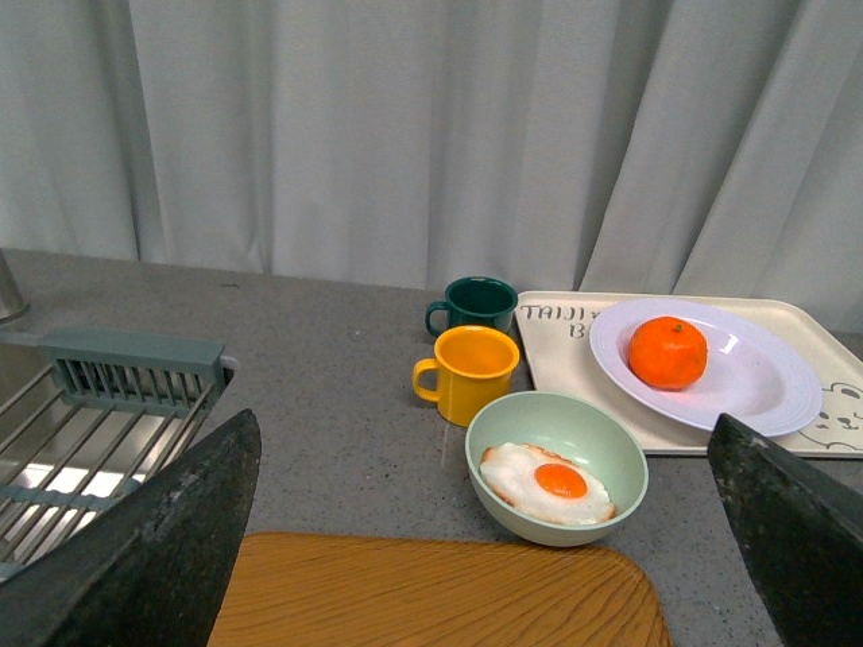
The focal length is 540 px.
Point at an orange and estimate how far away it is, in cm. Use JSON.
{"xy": [666, 347], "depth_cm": 51.6}
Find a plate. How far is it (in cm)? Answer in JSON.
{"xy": [757, 380], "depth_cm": 57.2}
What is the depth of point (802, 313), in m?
0.666
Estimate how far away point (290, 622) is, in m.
0.322
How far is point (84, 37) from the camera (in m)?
0.575
